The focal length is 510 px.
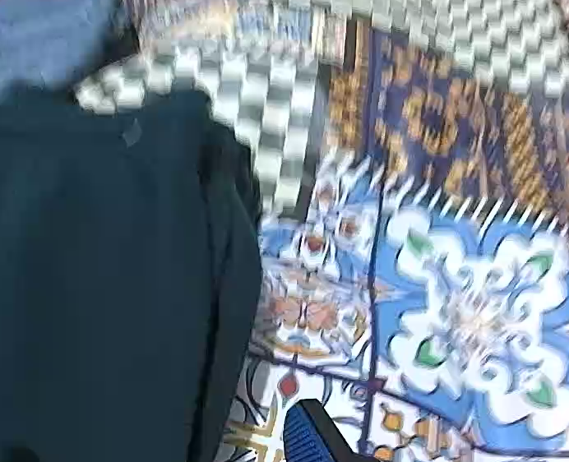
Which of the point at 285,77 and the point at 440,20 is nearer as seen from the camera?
the point at 285,77

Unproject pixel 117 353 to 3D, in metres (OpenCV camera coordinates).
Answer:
(-0.049, 0.036, 0.141)

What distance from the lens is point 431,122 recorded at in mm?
306

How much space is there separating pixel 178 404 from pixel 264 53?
23.2 centimetres

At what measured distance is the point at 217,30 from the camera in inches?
12.26

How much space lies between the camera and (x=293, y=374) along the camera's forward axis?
196 mm

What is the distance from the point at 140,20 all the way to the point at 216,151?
405 millimetres

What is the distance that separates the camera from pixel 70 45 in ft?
1.285

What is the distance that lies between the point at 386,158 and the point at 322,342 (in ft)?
0.417

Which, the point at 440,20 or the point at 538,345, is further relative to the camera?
the point at 440,20

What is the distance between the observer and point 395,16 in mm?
353

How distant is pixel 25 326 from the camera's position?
142 mm

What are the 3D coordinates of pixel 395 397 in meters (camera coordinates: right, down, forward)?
(0.048, 0.066, 0.200)

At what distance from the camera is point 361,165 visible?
0.283m

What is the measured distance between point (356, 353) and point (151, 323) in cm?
9.7

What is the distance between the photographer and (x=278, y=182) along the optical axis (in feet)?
0.919

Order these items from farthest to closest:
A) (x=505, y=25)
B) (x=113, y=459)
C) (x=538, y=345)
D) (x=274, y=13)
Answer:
(x=505, y=25) → (x=274, y=13) → (x=538, y=345) → (x=113, y=459)

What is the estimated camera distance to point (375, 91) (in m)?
0.303

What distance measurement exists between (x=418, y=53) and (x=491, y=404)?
229 mm

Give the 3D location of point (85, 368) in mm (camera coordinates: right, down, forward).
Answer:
(-57, 41, 137)

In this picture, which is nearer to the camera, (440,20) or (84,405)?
(84,405)

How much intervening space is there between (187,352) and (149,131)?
9.5 cm

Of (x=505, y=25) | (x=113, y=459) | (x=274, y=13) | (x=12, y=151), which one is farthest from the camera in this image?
(x=505, y=25)
